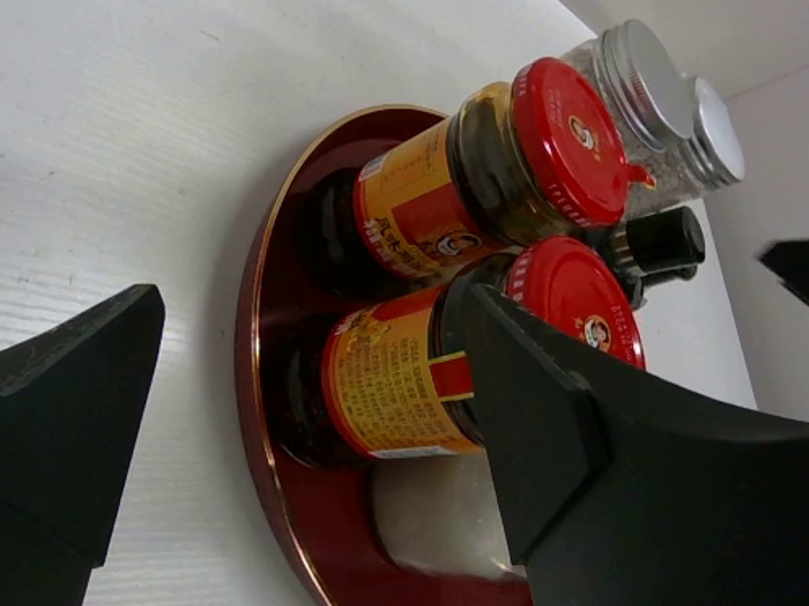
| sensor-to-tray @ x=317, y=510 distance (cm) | 26.5 |
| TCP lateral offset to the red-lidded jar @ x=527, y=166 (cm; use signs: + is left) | -7.2 |
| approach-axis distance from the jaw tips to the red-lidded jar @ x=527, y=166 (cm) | 7.0 |
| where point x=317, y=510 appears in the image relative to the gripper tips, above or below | below |
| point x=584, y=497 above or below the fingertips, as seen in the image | below |
